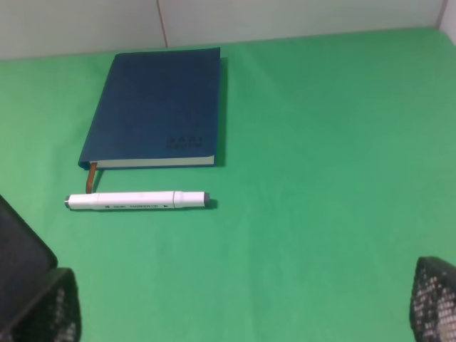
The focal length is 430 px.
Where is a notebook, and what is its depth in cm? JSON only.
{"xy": [155, 119], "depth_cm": 53.2}
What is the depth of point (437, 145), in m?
0.489
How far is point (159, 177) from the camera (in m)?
0.489
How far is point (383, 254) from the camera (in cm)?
40.2
